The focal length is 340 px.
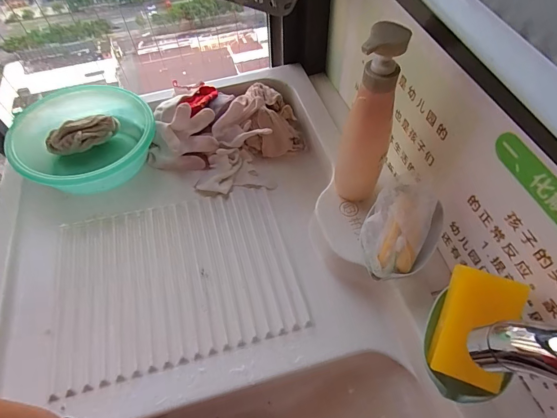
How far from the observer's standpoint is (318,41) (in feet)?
2.276

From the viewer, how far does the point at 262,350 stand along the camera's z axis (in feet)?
1.488

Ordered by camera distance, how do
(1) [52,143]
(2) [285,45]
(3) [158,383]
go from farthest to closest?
1. (2) [285,45]
2. (1) [52,143]
3. (3) [158,383]

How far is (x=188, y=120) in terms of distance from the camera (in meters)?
0.600

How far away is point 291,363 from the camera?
1.463 ft

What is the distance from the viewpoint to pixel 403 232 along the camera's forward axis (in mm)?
405

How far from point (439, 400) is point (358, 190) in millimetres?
291

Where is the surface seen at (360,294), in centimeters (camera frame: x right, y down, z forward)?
(11.6, 12.1, 48.8)

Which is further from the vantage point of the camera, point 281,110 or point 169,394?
point 281,110

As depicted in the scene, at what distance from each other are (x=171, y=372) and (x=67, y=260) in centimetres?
24.2

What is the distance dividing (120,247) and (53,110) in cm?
33.1

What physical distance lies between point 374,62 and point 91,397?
0.505 metres

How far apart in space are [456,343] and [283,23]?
22.69 inches

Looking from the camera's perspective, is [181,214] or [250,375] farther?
[181,214]

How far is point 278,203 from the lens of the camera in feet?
1.929

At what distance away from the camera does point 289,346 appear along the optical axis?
0.458 m

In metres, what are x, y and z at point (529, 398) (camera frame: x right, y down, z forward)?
(0.273, 0.206, 0.375)

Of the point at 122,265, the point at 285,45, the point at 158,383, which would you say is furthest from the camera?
the point at 285,45

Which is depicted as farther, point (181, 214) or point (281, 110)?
point (281, 110)

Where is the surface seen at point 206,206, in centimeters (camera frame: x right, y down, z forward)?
(-12.1, -0.4, 57.8)

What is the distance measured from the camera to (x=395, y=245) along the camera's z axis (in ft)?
1.326

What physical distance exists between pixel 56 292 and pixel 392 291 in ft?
1.551

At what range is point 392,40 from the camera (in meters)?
0.327
